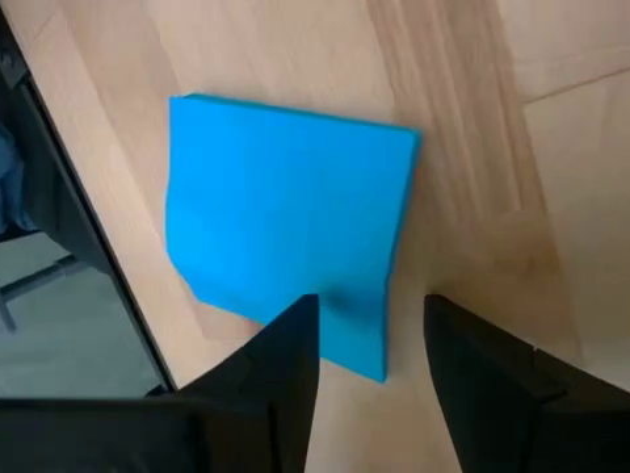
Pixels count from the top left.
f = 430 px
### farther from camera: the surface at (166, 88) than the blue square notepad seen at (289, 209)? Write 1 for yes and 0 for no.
1

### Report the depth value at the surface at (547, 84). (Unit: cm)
7.3 cm.

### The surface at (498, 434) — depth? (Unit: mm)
68 mm.

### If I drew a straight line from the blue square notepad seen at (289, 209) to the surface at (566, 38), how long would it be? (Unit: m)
0.070 m.

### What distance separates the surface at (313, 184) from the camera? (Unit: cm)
10.5 cm.

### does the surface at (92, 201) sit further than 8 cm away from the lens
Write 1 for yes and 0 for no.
1

